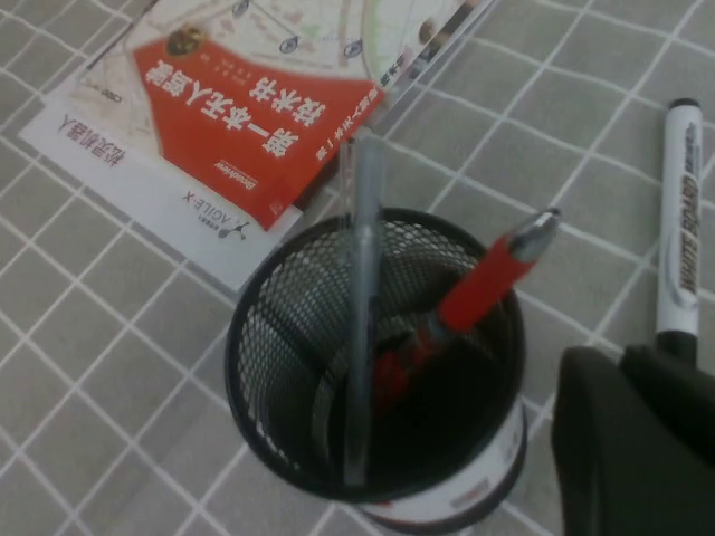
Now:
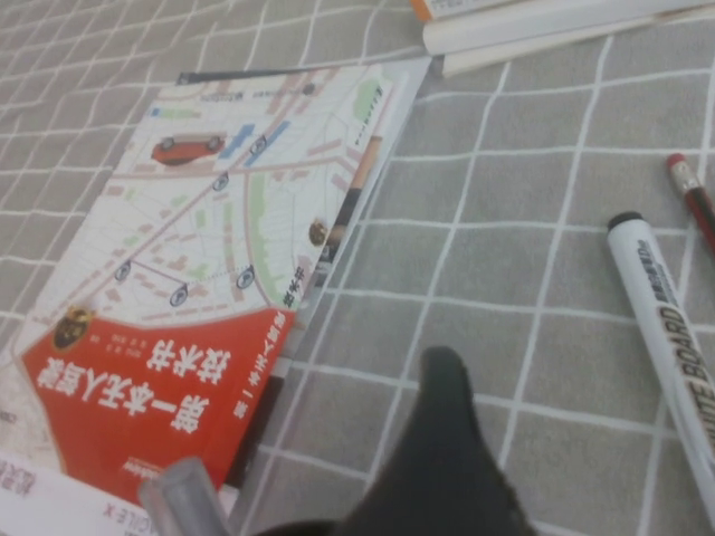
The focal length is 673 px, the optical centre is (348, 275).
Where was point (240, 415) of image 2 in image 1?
[320, 158]
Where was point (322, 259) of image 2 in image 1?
[421, 56]
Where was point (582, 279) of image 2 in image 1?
[632, 141]
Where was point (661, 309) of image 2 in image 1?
[685, 178]
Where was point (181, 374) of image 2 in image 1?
[278, 110]
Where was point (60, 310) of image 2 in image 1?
[176, 23]
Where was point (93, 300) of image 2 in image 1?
[208, 24]
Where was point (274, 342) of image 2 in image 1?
[362, 110]
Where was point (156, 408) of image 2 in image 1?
[251, 129]
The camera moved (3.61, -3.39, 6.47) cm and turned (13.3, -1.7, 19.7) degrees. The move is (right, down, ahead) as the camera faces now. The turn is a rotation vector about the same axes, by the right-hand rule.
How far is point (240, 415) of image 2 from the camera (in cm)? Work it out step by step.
In image 1: (320, 158)
Lens distortion: small
Corrected for the turn = (320, 158) rotated by (-13.3, 1.7, -19.7) degrees = (329, 325)
Disparity in y = 325 - 415 = -90 px
Pixels from centre = 325 - 275 = 50 px
Depth = (focal length × move down - pixels from centre × move ahead) / disparity = (673 × (-3.39) - 50 × 6.47) / (-90) = (-2281.47 - 323.5) / (-90) = -2604.97 / (-90) = 28.9 cm
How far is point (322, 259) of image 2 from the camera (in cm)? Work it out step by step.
In image 1: (421, 56)
Lens distortion: small
Corrected for the turn = (421, 56) rotated by (-13.3, 1.7, -19.7) degrees = (388, 202)
Disparity in x = 388 - 322 = 66 px
Pixels from centre = 388 - 348 = 40 px
Depth = (focal length × move right - pixels from centre × move ahead) / disparity = (673 × 3.61 - 40 × 6.47) / 66 = (2429.53 - 258.8) / 66 = 2170.73 / 66 = 32.9 cm
